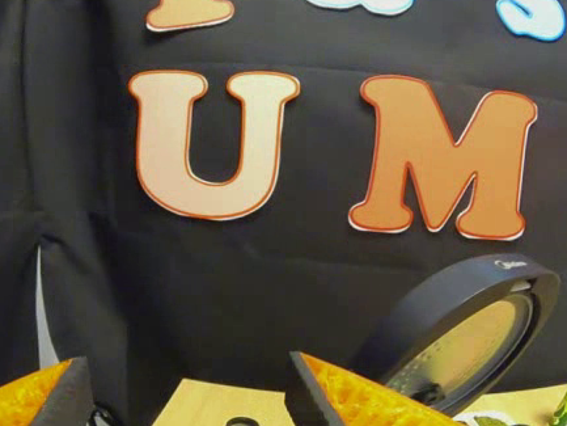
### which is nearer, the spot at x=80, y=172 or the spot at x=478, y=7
The spot at x=478, y=7.

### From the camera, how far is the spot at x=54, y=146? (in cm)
81.3 centimeters.

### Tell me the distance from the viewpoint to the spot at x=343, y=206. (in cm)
75.9 centimeters.

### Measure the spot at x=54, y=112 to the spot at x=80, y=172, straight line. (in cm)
17.0 centimeters.

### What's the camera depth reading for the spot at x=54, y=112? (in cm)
80.0 centimeters.

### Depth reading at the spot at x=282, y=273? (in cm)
79.8 centimeters.

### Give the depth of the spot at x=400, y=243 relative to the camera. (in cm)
75.4 centimeters.

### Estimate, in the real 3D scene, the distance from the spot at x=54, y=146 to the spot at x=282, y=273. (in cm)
58.5 centimeters.

